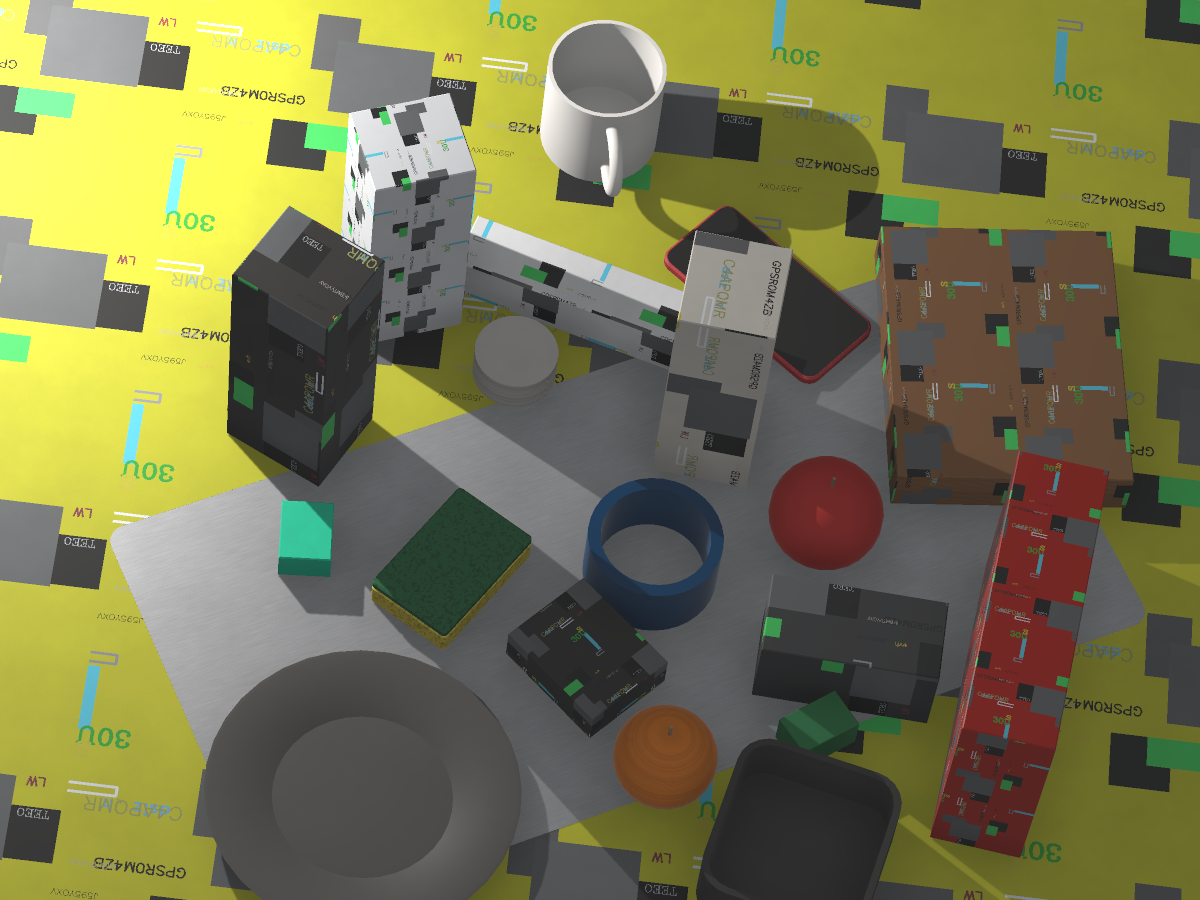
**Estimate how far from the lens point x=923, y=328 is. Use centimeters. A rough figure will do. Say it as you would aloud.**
three hundred sixty-three centimetres

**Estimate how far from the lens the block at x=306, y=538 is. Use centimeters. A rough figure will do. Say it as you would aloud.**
three hundred fifty-two centimetres

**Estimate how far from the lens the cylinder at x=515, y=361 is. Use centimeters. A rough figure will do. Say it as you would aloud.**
three hundred sixty centimetres

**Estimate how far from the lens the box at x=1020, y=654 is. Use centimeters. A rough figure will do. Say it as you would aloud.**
three hundred thirty-six centimetres

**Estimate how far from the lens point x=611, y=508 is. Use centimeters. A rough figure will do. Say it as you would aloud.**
three hundred fifty-two centimetres

